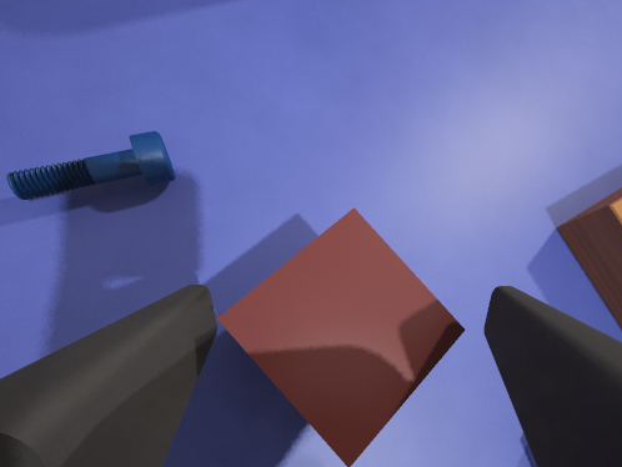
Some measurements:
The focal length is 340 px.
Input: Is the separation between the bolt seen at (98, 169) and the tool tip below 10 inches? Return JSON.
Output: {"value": true}
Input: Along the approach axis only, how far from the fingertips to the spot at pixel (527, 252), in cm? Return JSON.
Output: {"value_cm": 8}
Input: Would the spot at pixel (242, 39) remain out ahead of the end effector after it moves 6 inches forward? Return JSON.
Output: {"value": false}
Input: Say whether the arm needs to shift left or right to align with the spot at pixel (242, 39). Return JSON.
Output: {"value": "left"}
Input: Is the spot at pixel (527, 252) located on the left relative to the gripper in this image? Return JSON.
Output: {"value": false}
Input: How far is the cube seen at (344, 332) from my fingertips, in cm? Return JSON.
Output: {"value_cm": 1}
